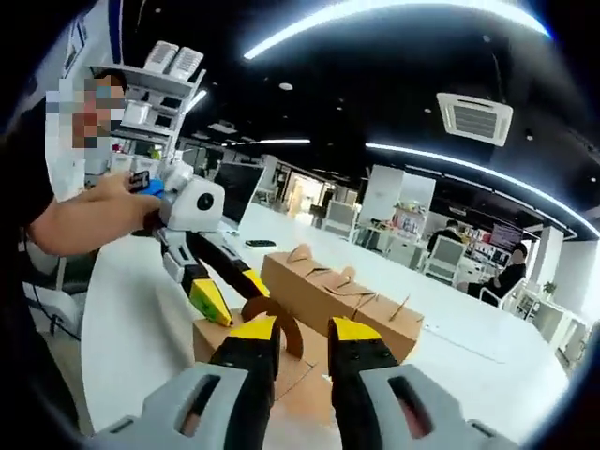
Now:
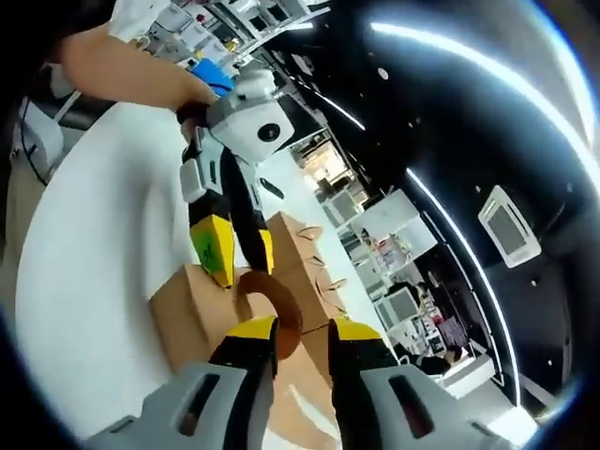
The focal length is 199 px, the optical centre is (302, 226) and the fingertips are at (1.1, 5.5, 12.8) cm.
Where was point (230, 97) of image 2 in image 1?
[165, 195]
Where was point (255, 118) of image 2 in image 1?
[189, 199]
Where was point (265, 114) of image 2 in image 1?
[193, 192]
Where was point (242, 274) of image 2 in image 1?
[241, 309]
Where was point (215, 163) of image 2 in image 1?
[182, 246]
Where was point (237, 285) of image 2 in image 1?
[241, 319]
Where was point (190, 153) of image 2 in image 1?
[163, 250]
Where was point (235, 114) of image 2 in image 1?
[174, 205]
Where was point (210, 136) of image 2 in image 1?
[170, 230]
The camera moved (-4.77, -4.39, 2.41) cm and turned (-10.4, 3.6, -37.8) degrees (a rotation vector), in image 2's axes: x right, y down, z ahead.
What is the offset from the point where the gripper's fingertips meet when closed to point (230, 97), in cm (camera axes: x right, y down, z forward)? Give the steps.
Same point in image 1: (165, 195)
Lens distortion: too large to triangulate
Depth by eye ≈ 15.7 cm
Right of the camera ≈ -7.2 cm
Down from the camera ≈ -12.9 cm
From the fingertips = (right, down, depth) - fingertips = (-7.2, -12.9, 15.7) - (1.1, 5.5, 12.8) = (-8.3, -18.4, 2.9) cm
Between the fingers? no
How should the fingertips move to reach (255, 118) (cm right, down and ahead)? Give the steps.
Same point in image 1: (189, 199)
Lens distortion: too large to triangulate
Depth by eye ≈ 16.0 cm
Right of the camera ≈ -4.4 cm
Down from the camera ≈ -10.0 cm
From the fingertips = (right, down, depth) - fingertips = (-4.4, -10.0, 16.0) - (1.1, 5.5, 12.8) = (-5.5, -15.5, 3.2) cm
Between the fingers? no
